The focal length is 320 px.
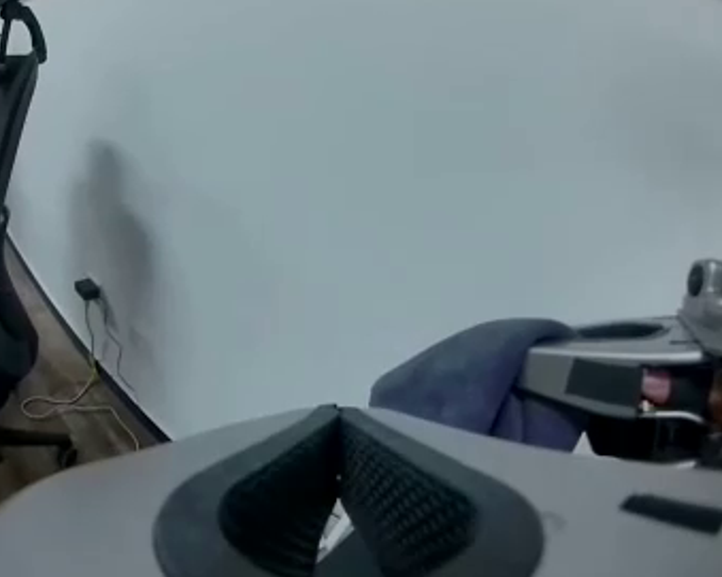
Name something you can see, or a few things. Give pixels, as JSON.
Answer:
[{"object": "cloth", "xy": [478, 367]}]

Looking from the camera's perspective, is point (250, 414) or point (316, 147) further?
point (250, 414)

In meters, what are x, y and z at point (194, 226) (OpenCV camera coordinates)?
(-0.311, -0.111, 0.548)

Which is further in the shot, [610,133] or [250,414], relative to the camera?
[250,414]

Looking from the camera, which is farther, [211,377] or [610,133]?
[211,377]

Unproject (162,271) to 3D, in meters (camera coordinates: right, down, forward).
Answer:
(-0.427, -0.029, 0.623)

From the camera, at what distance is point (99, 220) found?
68.8 centimetres

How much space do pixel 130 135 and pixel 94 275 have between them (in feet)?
1.522

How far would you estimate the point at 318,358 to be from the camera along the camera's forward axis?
0.526 m

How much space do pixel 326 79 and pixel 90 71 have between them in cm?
74.3

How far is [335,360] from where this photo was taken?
1.688 feet

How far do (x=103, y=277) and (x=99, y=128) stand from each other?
16.09 inches

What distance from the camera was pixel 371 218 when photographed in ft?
1.360

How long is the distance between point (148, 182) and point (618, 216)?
0.795 metres

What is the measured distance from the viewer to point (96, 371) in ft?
3.117

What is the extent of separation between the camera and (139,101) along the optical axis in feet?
1.693

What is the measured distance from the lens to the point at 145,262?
0.640 metres

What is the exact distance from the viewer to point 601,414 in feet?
0.421
